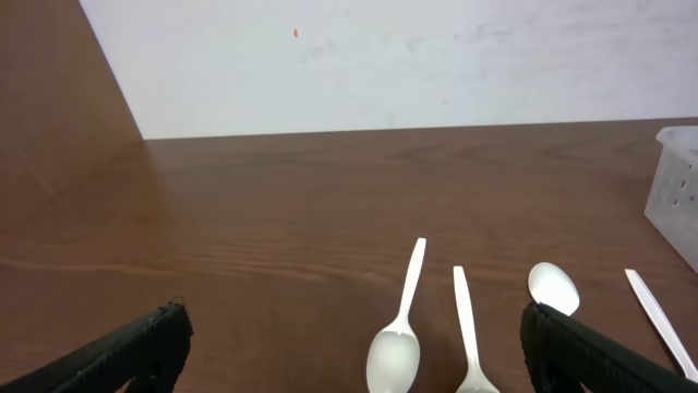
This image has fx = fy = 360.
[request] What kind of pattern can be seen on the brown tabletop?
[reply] Wood grain
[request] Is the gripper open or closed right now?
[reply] Open
[request] Can you tell how far the spoons at pixel x=395, y=349 is from the camera?
[reply] The spoons at pixel x=395, y=349 lie at roughly 0.261 metres from the camera.
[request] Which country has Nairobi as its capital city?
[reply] Kenya
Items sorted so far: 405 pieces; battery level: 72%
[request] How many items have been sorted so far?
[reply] So far, 405 pieces have been sorted.
[request] What's the camera's distance to the spot at pixel x=597, y=364?
[reply] The range from the camera to the spot at pixel x=597, y=364 is 0.065 metres.
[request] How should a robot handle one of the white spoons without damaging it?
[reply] Grip the handle gently
